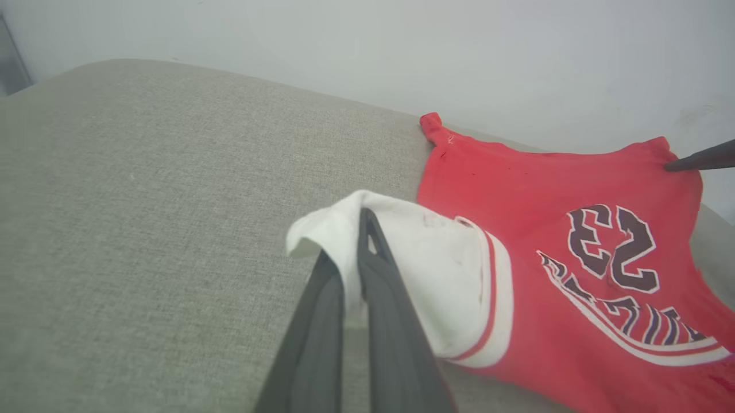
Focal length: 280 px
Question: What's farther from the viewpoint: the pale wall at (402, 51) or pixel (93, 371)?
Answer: The pale wall at (402, 51) is the more distant one.

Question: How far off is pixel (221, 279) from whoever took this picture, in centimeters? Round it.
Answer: Around 16 cm.

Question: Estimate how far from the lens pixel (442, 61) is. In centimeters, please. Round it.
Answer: Depth: 53 cm.

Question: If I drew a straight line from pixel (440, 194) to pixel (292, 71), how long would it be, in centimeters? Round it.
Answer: It comes to 43 cm.

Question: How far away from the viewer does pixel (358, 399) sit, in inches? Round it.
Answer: 5 in.

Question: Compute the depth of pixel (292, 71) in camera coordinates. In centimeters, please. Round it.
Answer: Roughly 54 cm from the viewpoint.

